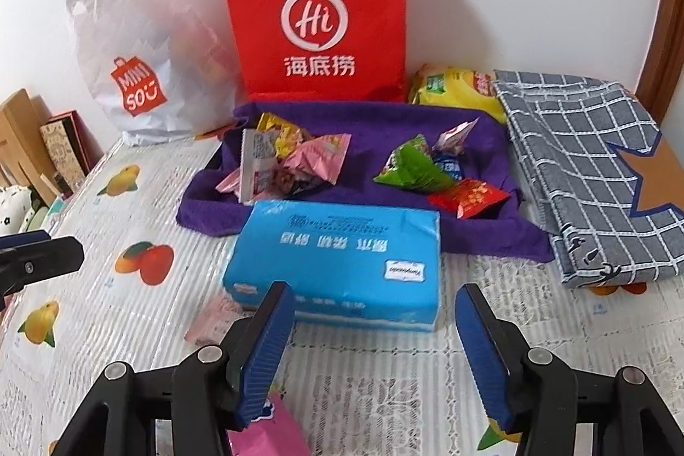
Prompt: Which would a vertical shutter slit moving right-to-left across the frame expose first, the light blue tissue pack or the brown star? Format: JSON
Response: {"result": "the brown star"}

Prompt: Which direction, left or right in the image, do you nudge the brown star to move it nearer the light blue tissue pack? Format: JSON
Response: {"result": "left"}

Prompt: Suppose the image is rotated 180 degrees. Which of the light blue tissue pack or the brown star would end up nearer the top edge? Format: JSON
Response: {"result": "the light blue tissue pack"}

